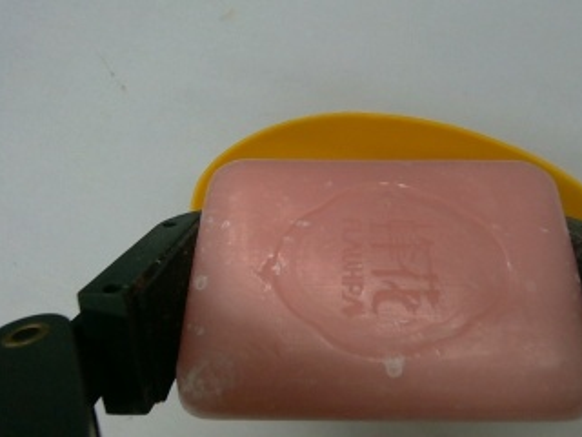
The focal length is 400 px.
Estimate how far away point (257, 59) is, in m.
0.208
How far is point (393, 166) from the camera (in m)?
0.085
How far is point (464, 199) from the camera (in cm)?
8.2
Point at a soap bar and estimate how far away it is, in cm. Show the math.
Location: (386, 304)
Endpoints: (190, 290), (581, 290)
Span in pixels = 581 - 190 = 391 px
True span ≈ 7.5 cm
Depth = focal length × true span / span in pixels = 400 × 7.5 / 391 = 7.7 cm
